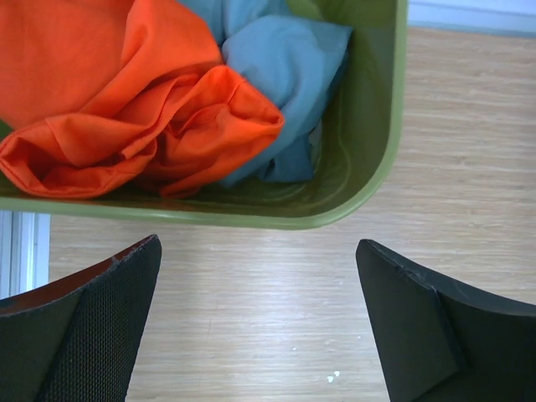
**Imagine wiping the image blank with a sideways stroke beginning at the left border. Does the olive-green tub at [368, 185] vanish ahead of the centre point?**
no

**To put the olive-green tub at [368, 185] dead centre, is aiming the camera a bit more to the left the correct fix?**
no

